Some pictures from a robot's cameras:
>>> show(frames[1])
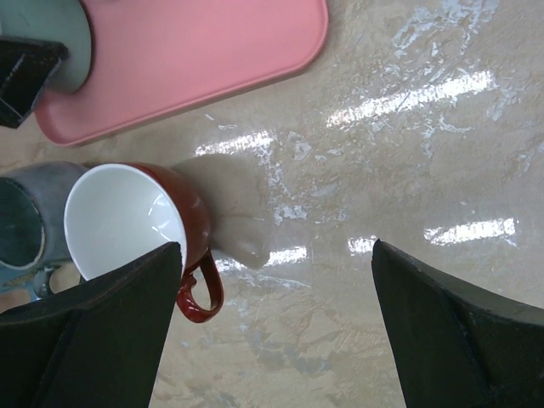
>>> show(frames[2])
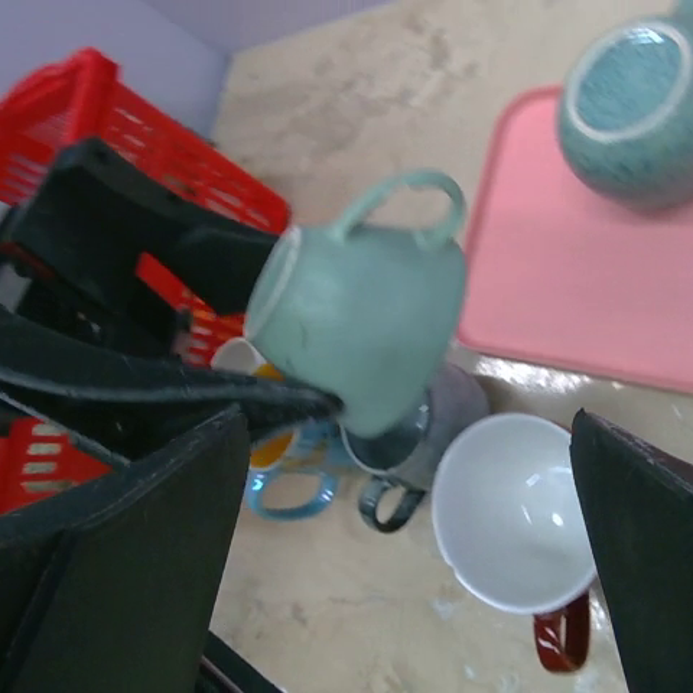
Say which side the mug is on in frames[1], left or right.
left

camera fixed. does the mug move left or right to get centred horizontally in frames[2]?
left

